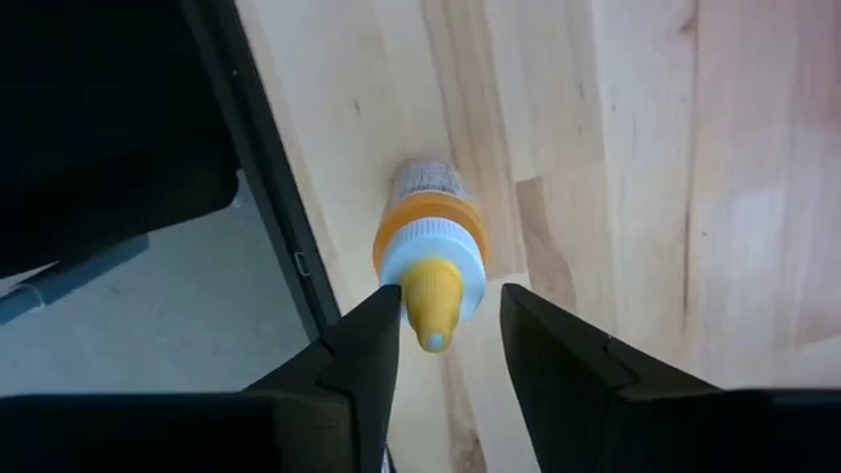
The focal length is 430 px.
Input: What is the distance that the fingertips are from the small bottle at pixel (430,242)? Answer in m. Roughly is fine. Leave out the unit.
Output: 0.02
